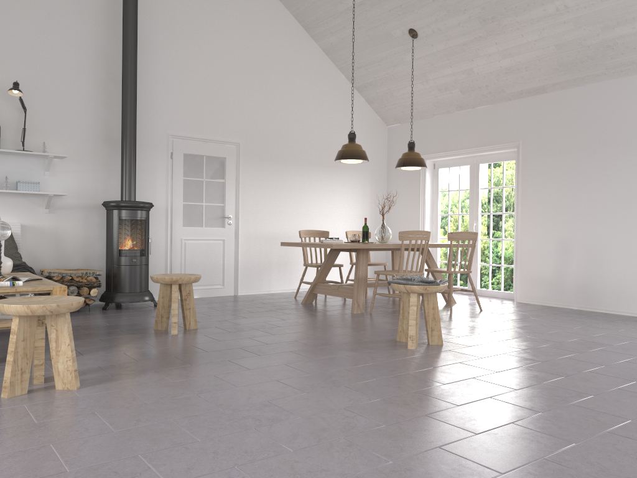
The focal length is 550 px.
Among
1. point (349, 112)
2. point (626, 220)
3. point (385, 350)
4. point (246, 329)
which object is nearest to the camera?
point (385, 350)

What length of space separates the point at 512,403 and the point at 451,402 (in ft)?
1.02

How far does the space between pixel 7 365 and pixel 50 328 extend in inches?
10.3

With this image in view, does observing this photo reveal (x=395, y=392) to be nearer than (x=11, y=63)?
Yes

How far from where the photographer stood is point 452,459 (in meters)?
2.11

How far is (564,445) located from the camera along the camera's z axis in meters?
2.26

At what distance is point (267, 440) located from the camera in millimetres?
2272

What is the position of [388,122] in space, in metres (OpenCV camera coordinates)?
(1.14, -1.90, 9.02)

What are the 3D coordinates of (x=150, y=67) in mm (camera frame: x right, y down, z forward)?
(-2047, -2092, 6735)

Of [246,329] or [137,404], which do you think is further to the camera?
[246,329]

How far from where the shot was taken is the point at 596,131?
250 inches

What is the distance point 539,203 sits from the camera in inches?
273

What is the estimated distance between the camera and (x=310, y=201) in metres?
8.20

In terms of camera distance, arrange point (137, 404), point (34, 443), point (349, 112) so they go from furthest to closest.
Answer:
point (349, 112)
point (137, 404)
point (34, 443)

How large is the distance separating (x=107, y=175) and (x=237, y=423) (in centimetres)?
476

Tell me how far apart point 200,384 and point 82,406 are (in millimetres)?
636

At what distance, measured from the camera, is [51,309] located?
2.81m

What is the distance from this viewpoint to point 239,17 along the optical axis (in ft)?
24.4

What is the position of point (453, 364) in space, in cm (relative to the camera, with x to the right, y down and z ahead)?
(90, 83, 366)

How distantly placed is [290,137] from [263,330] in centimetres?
385

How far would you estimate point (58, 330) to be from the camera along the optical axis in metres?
2.96

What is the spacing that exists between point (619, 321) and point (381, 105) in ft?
15.6

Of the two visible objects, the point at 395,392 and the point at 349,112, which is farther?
the point at 349,112
